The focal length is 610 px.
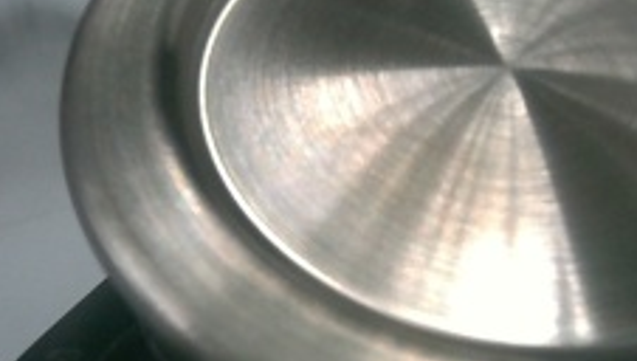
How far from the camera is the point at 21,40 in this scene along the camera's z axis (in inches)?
13.56

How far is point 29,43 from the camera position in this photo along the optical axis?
1.123 feet

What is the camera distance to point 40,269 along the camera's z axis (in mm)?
233

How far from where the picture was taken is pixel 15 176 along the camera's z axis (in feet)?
0.89

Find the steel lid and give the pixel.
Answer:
[517, 139]

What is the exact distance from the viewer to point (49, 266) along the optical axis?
0.23 metres

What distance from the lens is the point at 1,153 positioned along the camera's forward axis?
11.10 inches

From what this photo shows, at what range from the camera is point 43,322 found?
0.22 m
